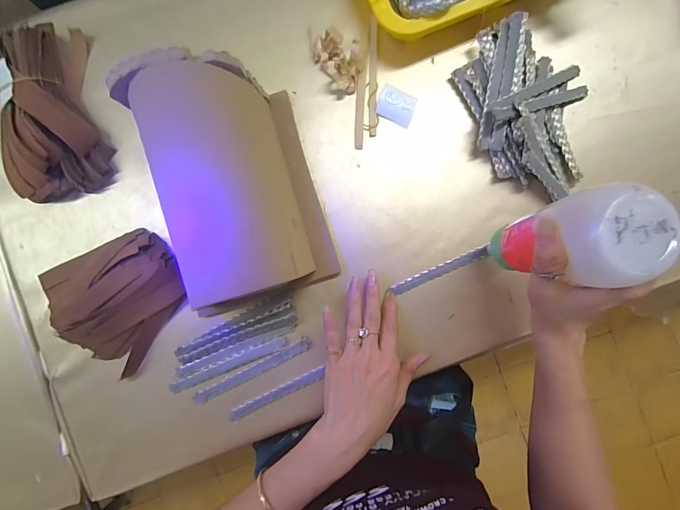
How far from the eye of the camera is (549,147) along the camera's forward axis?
1.126ft

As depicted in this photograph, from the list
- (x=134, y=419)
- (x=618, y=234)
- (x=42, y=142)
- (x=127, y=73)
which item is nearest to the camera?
(x=618, y=234)

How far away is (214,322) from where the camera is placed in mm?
348

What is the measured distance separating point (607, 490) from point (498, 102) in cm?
37.3

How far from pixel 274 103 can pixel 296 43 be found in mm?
78

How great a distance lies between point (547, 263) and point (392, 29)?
27.2cm

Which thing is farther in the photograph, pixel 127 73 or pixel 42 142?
pixel 42 142

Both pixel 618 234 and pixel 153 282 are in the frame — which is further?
pixel 153 282

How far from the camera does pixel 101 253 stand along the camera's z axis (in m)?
0.33

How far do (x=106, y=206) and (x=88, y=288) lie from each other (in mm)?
90

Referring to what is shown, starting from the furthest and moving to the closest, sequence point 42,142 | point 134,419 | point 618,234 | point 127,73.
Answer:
point 134,419 > point 42,142 > point 127,73 > point 618,234

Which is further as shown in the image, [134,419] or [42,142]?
[134,419]

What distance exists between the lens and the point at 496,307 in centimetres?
35.5

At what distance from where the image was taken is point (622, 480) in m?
1.06

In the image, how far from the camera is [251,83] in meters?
0.30

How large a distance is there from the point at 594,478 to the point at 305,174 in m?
0.40

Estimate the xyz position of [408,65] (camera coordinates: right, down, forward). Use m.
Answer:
(0.077, -0.213, 0.362)

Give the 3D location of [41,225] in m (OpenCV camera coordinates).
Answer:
(-0.316, -0.031, 0.342)

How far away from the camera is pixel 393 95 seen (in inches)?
13.76

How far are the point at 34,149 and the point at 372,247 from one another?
13.43 inches

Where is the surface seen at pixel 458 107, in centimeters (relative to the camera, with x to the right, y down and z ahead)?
(13.3, -16.5, 36.1)

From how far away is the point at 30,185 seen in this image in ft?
1.04

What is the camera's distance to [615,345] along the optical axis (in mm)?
1041
